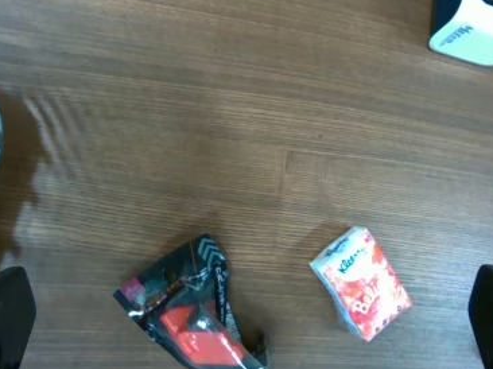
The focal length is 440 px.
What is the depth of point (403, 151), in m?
0.404
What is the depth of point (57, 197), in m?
0.321
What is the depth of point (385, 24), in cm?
42.6
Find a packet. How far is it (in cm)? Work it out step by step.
Position in the image: (353, 270)
Endpoints: (335, 241), (385, 325)
Size in the image = √((385 - 335)² + (325 - 241)²) = 98 px
Actual size ≈ 7.4 cm
Distance = focal length × actual size / size in the image = 440 × 7.4 / 98 = 33.2 cm
